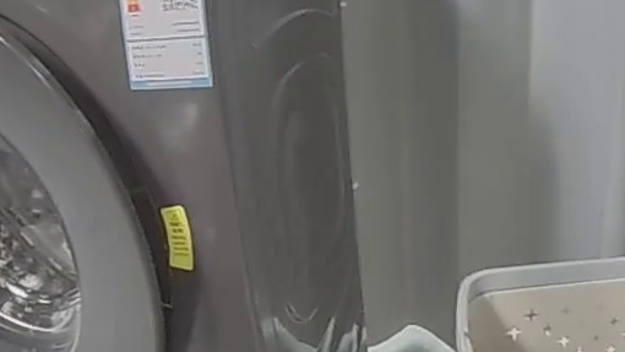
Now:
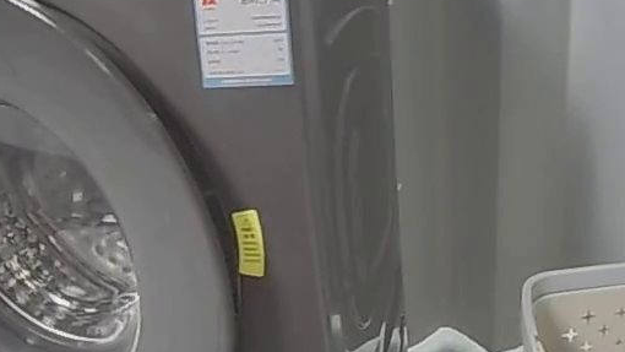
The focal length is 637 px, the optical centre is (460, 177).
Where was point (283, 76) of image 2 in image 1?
[203, 79]
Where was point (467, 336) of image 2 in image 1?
[433, 334]
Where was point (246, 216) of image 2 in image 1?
[174, 212]
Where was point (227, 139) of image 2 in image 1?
[153, 139]
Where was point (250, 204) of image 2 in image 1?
[177, 201]
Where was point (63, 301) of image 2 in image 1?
[21, 292]
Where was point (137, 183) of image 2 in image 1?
[73, 181]
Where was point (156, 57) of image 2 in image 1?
[87, 61]
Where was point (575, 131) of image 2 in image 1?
[538, 131]
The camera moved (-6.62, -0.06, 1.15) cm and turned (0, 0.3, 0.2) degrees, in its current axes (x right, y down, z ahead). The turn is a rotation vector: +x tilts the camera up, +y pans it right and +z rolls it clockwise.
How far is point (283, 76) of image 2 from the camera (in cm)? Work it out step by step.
In image 1: (203, 79)
Lens distortion: too large to triangulate
Depth by eye ≈ 42.5 cm
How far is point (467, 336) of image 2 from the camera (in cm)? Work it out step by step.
In image 1: (433, 334)
Lens distortion: small
Corrected for the turn = (433, 334) rotated by (0, -0.3, -0.2) degrees = (430, 334)
Shift in x = 430 - 467 = -37 px
Pixels from centre = 430 - 460 = -30 px
Depth = (focal length × move right - pixels from centre × move ahead) / shift = (637 × (-6.62) - (-30) × 1.15) / (-37) = (-4216.94 - (-34.5)) / (-37) = -4182.44 / (-37) = 113.0 cm
